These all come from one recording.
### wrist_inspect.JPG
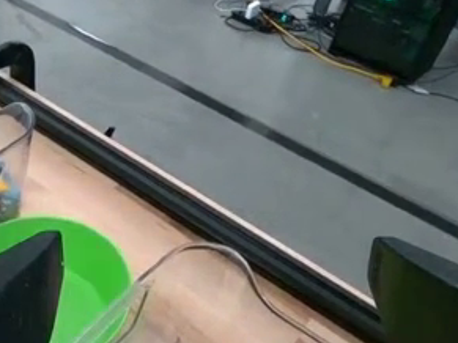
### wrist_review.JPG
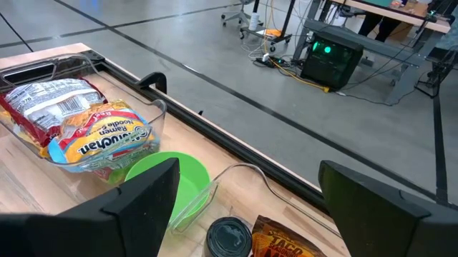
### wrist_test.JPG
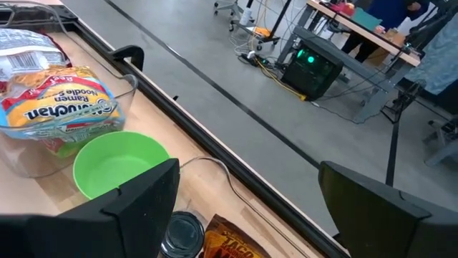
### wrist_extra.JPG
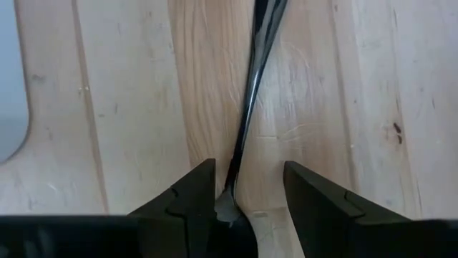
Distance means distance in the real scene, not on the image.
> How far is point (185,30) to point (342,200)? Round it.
0.1 meters
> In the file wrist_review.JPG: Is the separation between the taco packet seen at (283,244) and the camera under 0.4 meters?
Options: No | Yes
Yes
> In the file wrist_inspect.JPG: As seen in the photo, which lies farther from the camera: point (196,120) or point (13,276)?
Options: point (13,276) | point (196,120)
point (196,120)
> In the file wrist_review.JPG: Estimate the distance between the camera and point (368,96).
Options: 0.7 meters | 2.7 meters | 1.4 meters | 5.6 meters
2.7 meters
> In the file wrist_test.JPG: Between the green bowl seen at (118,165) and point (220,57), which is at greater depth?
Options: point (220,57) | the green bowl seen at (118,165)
point (220,57)
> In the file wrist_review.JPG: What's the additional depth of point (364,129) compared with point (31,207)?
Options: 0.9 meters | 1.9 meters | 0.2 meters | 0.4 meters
1.9 meters
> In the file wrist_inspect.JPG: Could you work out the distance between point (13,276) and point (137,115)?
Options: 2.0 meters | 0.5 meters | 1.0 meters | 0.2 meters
2.0 meters
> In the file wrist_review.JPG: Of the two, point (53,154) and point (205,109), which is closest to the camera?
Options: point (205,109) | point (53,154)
point (53,154)
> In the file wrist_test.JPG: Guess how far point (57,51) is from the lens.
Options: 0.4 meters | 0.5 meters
0.4 meters
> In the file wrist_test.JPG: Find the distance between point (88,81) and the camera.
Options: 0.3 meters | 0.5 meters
0.3 meters
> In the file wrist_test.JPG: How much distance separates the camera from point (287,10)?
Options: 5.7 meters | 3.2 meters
3.2 meters
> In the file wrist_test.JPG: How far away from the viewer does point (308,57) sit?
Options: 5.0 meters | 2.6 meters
2.6 meters
